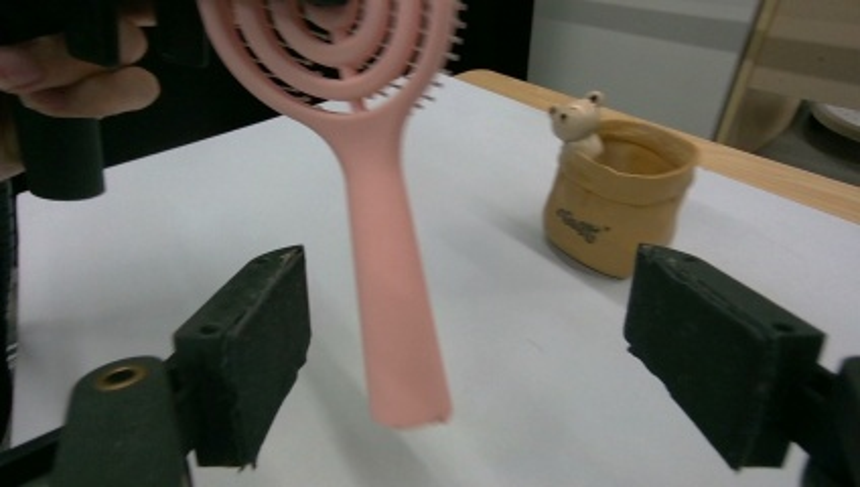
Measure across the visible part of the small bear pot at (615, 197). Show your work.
Physical size ≈ 9.8 cm
Edges: (567, 255), (638, 122)
Size in the image = √((638 - 567)² + (255 - 122)²) = 151 px
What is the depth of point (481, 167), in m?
0.410
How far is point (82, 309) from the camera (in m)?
0.298
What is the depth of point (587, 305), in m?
0.269
